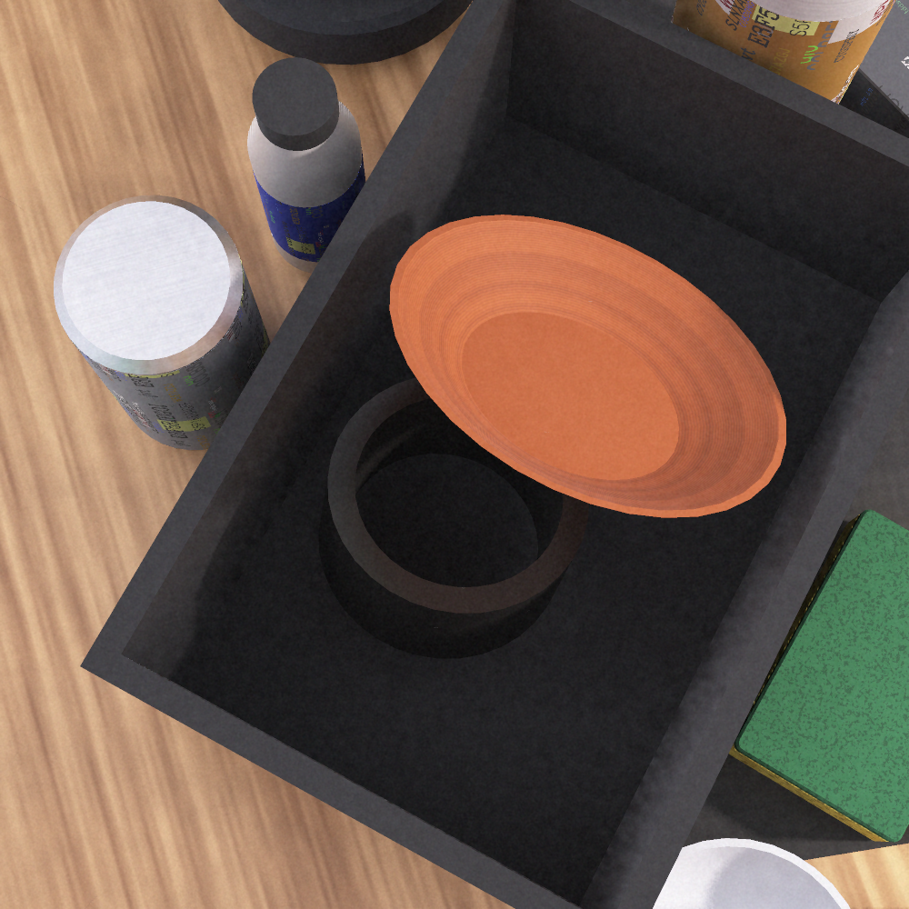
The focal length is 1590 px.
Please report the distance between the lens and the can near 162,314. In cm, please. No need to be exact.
55 cm
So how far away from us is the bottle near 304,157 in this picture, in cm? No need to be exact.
58 cm
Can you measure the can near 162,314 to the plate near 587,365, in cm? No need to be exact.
15 cm
